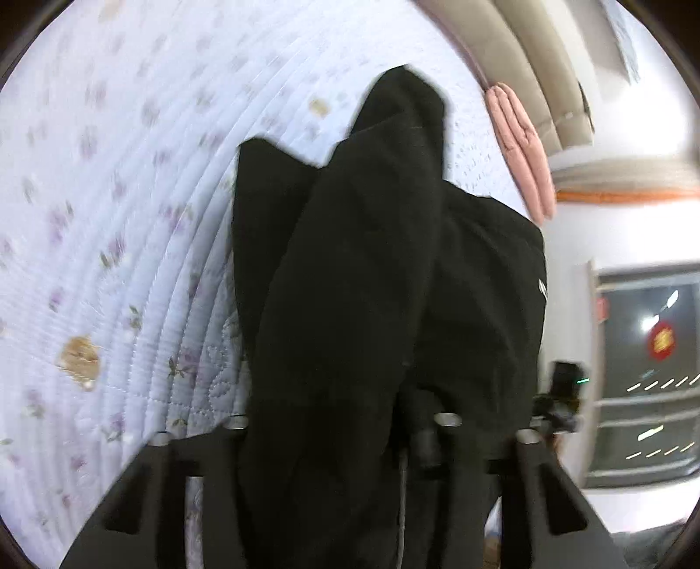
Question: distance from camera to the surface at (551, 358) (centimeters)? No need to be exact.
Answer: about 138 centimeters

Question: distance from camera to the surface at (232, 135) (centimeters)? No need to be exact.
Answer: about 11 centimeters

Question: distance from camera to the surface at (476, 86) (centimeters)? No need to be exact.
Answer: about 77 centimeters

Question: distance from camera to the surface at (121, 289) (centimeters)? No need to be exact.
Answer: about 7 centimeters

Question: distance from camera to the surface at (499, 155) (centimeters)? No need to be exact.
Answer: about 71 centimeters

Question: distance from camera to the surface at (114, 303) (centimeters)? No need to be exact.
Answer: about 7 centimeters

